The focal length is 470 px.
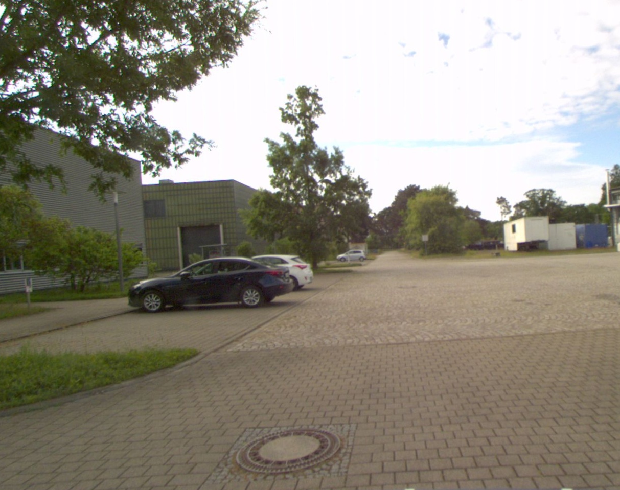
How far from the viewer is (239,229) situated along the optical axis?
2239 inches

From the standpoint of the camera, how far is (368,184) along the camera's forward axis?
112ft

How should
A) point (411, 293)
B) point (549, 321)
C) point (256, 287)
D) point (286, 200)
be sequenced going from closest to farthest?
point (549, 321) < point (256, 287) < point (411, 293) < point (286, 200)

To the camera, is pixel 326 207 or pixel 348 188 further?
pixel 326 207

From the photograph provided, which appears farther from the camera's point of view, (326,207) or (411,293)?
(326,207)

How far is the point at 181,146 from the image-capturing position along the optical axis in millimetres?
9919

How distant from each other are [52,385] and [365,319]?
6.18 m

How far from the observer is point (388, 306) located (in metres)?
12.8

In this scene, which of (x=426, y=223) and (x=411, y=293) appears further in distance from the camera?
(x=426, y=223)

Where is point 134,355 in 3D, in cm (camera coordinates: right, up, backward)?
(-279, -187, -858)

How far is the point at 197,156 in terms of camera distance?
9.33 metres

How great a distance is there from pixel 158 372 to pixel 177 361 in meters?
0.53

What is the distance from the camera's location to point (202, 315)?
1366 cm

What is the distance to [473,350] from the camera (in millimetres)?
6707

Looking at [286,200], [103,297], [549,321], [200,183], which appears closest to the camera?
[549,321]

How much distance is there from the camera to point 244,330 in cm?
1043

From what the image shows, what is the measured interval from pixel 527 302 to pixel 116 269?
16755 millimetres

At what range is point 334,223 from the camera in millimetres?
32772

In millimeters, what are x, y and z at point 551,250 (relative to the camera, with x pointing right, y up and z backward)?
(24849, -460, -43653)

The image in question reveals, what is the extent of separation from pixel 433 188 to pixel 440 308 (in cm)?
5672

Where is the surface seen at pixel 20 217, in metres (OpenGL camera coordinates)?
(-3.63, 0.34, -7.08)

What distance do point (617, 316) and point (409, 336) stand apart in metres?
4.39

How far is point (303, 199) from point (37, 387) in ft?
88.2
